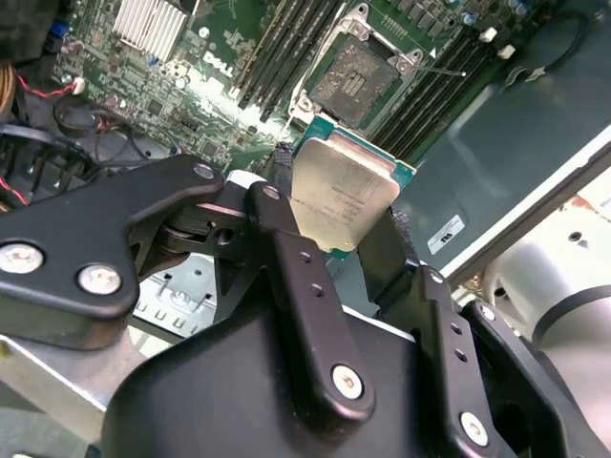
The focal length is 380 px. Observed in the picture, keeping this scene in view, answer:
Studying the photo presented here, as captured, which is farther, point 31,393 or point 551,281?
point 551,281

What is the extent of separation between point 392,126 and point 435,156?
0.045m

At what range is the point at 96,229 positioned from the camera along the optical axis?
70 mm

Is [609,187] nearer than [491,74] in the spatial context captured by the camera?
No

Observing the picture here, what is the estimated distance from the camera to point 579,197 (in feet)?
1.252

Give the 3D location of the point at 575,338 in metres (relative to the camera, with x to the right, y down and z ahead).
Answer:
(0.231, 0.095, 0.318)

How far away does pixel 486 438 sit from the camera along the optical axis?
0.066 meters

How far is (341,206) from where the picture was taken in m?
0.148

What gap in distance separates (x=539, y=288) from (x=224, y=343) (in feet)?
1.263

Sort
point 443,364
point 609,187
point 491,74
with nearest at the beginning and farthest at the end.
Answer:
1. point 443,364
2. point 491,74
3. point 609,187

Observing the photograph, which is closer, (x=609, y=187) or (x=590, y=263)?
(x=590, y=263)

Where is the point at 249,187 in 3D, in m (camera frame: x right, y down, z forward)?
(-0.016, -0.012, 0.111)

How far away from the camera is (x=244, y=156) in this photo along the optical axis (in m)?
0.355

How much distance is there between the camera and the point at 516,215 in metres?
0.207

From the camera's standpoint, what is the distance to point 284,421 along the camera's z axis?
0.059m

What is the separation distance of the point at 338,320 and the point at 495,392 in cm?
5.5

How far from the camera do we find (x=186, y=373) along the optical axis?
0.190 ft

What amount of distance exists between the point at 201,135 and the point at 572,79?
0.929 feet

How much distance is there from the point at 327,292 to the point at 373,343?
17 millimetres

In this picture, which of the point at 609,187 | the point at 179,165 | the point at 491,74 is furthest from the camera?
the point at 609,187

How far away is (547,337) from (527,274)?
0.209ft

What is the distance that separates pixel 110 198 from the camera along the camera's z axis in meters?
0.078

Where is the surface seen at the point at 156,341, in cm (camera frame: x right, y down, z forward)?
(-14.8, 11.4, 37.8)
